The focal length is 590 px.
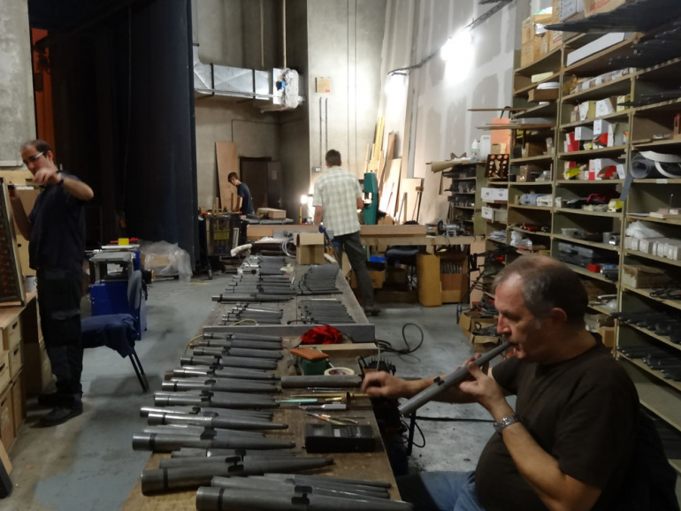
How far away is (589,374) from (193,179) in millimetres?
7526

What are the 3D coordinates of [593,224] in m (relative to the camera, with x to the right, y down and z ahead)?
(1.87, -0.23, 4.51)

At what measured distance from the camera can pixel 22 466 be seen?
2.91 metres

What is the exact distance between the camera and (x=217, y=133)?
38.2 ft

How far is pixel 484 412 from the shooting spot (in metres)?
3.88

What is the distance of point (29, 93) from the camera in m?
5.16

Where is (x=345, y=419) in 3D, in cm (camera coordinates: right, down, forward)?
(1, 48, 173)

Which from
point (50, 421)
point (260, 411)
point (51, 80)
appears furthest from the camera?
point (51, 80)

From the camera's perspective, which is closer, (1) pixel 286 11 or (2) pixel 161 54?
(2) pixel 161 54

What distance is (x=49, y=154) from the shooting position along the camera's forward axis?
135 inches

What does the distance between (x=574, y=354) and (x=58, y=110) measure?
10599 millimetres

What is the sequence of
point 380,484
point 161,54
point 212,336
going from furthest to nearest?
1. point 161,54
2. point 212,336
3. point 380,484

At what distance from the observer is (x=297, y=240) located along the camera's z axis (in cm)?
468

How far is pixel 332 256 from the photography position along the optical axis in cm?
580

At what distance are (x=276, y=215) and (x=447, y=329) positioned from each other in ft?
15.8

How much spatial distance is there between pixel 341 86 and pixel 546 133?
698cm

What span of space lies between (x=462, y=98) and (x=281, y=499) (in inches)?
306

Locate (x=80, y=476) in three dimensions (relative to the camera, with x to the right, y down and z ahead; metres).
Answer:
(-1.30, 1.10, 2.84)

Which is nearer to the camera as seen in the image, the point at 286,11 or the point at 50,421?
the point at 50,421

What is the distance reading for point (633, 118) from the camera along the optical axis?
3.24 m

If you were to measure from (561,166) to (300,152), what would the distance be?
7.86 m

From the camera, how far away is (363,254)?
19.8 feet
